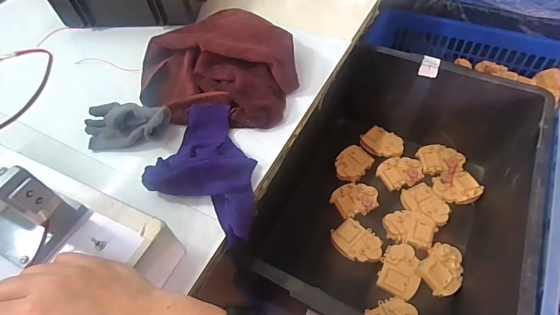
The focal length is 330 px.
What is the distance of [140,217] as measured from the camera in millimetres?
315

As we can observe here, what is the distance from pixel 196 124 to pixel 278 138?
11.6 centimetres

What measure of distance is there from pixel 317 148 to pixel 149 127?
43.8 cm

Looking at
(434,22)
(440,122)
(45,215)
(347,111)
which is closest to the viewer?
(45,215)

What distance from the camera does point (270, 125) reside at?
45.6 centimetres

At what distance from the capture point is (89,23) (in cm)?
63.0

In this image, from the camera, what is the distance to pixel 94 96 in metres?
0.530

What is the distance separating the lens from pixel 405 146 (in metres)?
0.801

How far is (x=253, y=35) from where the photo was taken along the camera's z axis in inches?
20.05

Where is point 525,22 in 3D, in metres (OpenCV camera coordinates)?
(0.836, -0.461, 1.110)

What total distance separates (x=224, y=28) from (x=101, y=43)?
0.946ft

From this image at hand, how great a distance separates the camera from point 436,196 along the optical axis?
69.0 cm

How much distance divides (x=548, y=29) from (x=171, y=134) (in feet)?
4.219

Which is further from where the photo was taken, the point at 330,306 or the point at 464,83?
the point at 464,83

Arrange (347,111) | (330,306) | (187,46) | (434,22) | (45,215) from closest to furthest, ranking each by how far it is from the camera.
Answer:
1. (45,215)
2. (330,306)
3. (187,46)
4. (347,111)
5. (434,22)

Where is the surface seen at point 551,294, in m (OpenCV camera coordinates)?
(0.322, 0.163, 0.387)

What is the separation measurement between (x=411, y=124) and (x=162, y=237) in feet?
2.089

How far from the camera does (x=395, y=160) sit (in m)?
0.739

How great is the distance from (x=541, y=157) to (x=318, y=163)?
42.6 centimetres

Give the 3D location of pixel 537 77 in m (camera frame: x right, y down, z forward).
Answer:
(0.878, -0.273, 1.111)

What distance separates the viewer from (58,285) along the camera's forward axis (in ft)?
0.776

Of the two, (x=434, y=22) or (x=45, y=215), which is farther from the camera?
(x=434, y=22)

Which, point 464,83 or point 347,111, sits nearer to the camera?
point 464,83
